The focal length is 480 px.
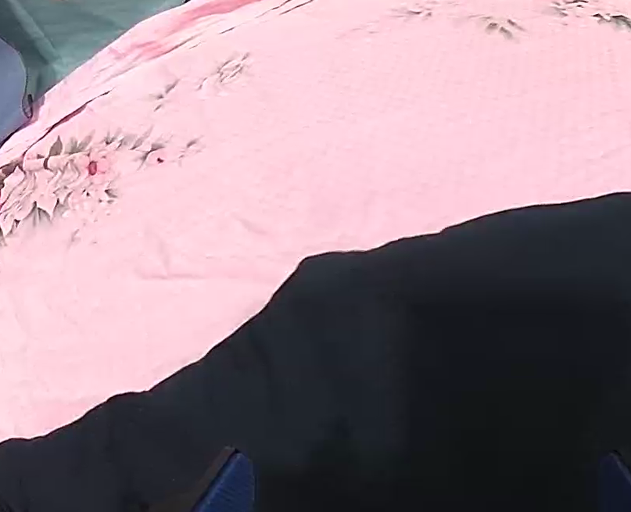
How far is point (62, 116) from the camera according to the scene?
19.57 inches

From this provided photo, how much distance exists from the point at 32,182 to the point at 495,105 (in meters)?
0.457

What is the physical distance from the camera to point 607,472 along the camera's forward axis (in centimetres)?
8.9

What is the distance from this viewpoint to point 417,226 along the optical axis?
9.82 inches

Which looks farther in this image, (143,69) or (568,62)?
(143,69)

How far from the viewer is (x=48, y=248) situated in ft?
1.231

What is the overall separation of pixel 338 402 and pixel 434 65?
0.261m

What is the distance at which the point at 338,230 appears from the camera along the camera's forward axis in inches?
10.52

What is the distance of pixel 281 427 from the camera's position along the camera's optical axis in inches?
7.39

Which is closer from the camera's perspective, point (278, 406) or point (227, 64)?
point (278, 406)

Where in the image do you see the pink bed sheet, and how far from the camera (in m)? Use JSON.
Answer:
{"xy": [424, 100], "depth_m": 0.311}

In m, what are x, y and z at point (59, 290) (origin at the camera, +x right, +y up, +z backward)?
(-0.200, -0.019, -0.335)

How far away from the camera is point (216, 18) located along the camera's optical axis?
48.0cm

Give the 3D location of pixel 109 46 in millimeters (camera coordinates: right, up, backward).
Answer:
(-246, 243, -485)

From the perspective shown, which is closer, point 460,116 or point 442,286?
point 442,286

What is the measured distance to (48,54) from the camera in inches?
21.99

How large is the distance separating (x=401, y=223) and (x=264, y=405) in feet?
0.391

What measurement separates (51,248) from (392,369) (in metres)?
0.325
